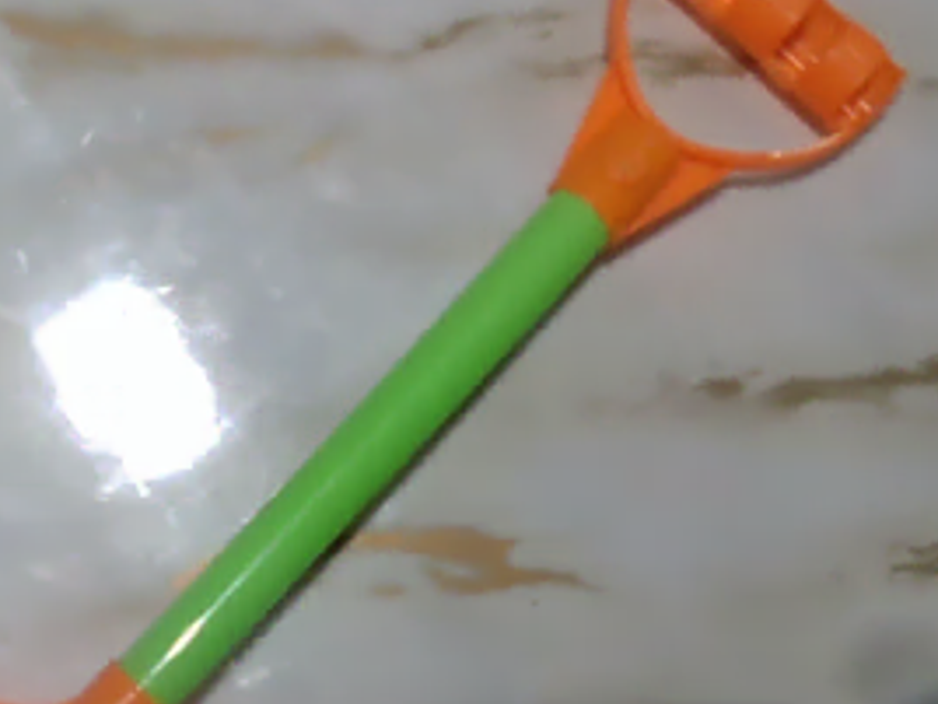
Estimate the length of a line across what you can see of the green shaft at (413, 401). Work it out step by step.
Actual size: about 16.5 cm
Edges: (144, 691), (591, 212)
Size in pixels = sqrt((591 - 144)^2 + (691 - 212)^2) = 655 px
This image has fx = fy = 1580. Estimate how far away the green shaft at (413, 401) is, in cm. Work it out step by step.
Distance from the camera = focal length * actual size / size in pixels = 1580 * 16.5 / 655 = 39.8 cm
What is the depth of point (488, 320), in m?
0.401
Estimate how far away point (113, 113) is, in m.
0.423
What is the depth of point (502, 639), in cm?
42.4
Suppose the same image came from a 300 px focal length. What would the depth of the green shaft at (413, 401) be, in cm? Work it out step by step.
Distance from the camera = focal length * actual size / size in pixels = 300 * 16.5 / 655 = 7.6 cm
